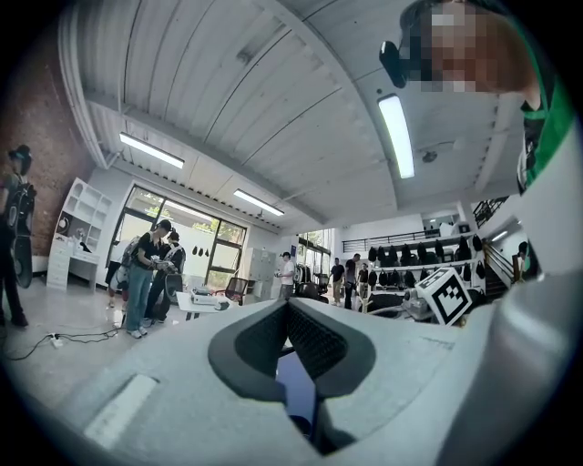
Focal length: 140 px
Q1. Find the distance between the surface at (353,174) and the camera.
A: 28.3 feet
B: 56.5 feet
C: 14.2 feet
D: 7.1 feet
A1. D: 7.1 feet

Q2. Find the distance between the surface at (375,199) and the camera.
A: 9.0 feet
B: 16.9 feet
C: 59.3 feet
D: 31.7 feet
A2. A: 9.0 feet

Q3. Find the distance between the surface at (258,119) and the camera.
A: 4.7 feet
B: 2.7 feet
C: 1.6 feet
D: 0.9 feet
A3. A: 4.7 feet

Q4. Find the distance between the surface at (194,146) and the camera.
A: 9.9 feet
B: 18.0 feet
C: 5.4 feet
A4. C: 5.4 feet

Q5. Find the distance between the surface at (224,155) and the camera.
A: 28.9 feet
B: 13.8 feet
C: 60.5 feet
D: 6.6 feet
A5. D: 6.6 feet

